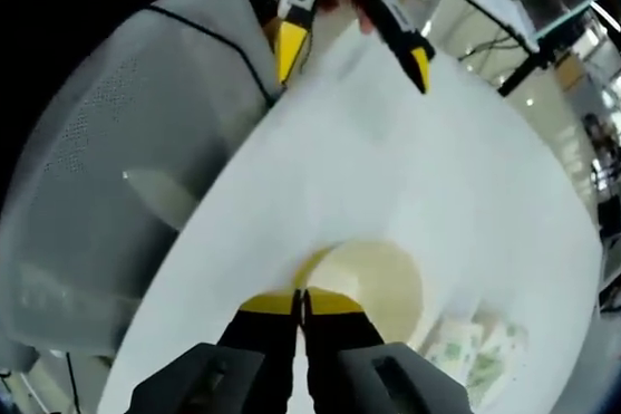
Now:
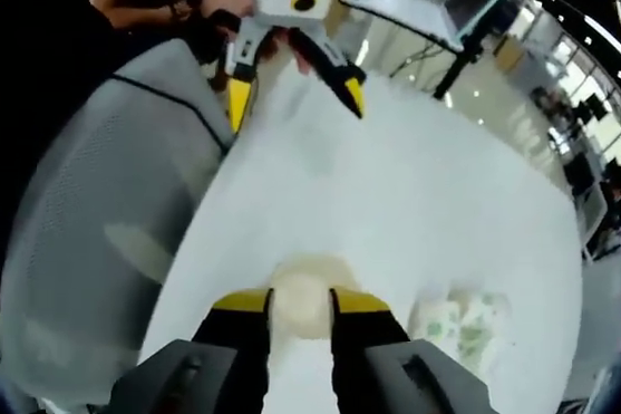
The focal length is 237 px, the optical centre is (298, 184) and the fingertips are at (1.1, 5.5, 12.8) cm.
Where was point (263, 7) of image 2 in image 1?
out of view
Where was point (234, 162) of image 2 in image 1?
[279, 116]
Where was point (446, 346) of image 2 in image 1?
[457, 370]
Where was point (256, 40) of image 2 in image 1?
out of view
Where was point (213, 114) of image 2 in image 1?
[261, 60]
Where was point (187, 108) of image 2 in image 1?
[232, 49]
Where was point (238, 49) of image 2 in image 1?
out of view
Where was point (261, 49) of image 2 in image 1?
out of view
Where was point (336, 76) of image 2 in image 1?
[401, 42]
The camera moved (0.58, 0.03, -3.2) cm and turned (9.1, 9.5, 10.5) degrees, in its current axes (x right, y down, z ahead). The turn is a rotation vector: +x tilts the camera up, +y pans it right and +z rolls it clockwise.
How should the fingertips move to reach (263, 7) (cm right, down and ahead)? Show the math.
In image 1: out of view, so can't triangulate
Depth by eye: about 18.0 cm
Right of the camera: about -3.4 cm
Down from the camera: about -17.1 cm
Offset = (right, down, depth) - fingertips = (-3.4, -17.1, 18.0) - (1.1, 5.5, 12.8) = (-4.5, -22.6, 5.2) cm
Between the fingers? no
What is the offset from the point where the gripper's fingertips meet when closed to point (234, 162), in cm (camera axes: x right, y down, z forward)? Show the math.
In image 1: (279, 116)
Lens distortion: small
Without the rotation = (279, 116) rotated by (-9.1, -9.5, -10.5) degrees = (231, 162)
Parallax in x = 231 - 234 = -3 px, too small to triangulate
Depth by eye: about 31.0 cm
Right of the camera: about -8.6 cm
Down from the camera: about -3.0 cm
Offset = (right, down, depth) - fingertips = (-8.6, -3.0, 31.0) - (1.1, 5.5, 12.8) = (-9.7, -8.5, 18.2) cm
Between the fingers? no
